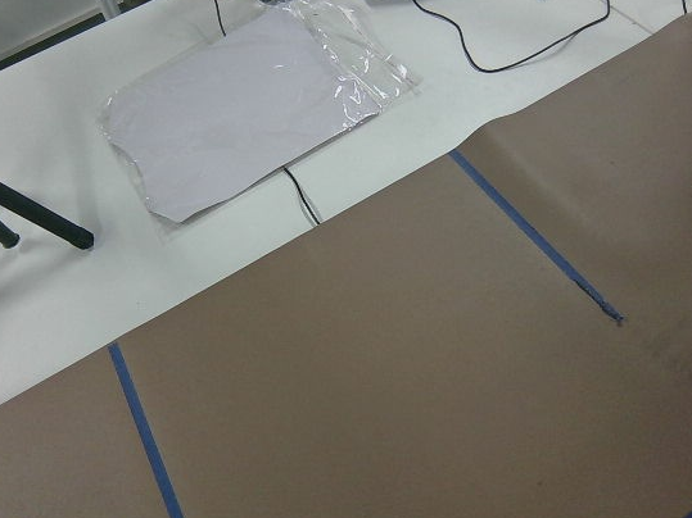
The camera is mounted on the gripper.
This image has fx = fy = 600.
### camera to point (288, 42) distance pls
About 93.6 cm

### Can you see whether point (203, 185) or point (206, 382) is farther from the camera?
Point (203, 185)

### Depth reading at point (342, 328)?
About 55.9 cm

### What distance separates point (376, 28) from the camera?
About 94.2 cm

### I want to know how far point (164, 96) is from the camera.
About 91.8 cm

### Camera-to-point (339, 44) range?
About 93.1 cm

